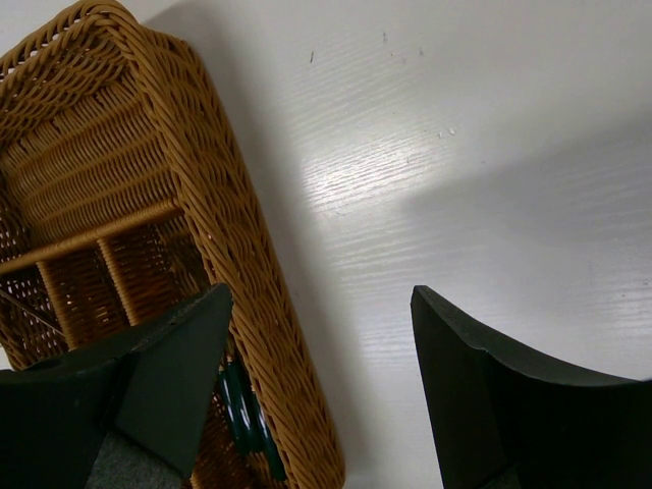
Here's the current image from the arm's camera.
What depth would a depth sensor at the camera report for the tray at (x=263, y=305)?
It's about 270 millimetres away.
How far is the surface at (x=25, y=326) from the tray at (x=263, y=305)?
Just about 273 millimetres.
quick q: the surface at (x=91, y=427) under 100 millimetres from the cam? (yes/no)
yes
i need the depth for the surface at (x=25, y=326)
Around 378 millimetres.
